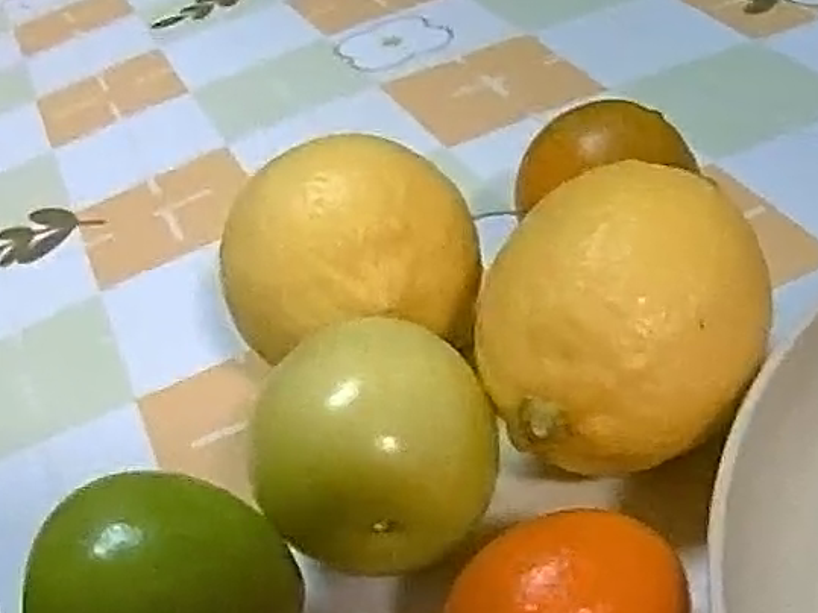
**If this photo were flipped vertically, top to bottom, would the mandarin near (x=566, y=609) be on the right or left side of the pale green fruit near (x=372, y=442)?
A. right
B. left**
A

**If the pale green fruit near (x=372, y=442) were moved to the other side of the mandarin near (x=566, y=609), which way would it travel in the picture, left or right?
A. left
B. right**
B

